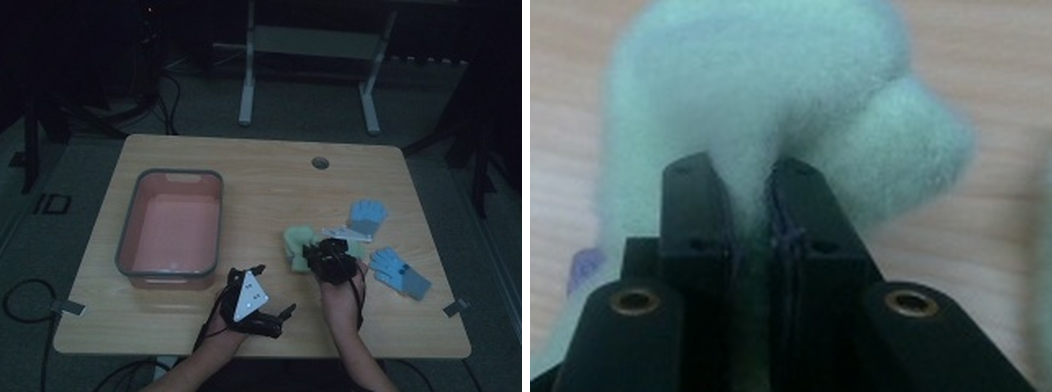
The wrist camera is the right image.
Where along the depth axis is the pale green sock at <771, 77>, counting from the camera?
about 0.108 m
When you look at this photo, can you tell me which of the two, point <912, 241> or point <678, 306>, is positioned farther away from the camera that took it?
point <912, 241>
point <988, 294> further than 0.2 m from cam
no
For my depth test, please say which of point <751, 122> and point <842, 390> is the farther object.
point <751, 122>
Who's closer to the camera, point <892, 365> or point <599, 74>?
point <892, 365>
How far apart, point to point, are the pale green sock at <771, 77> and point <599, 74>?
about 0.118 m
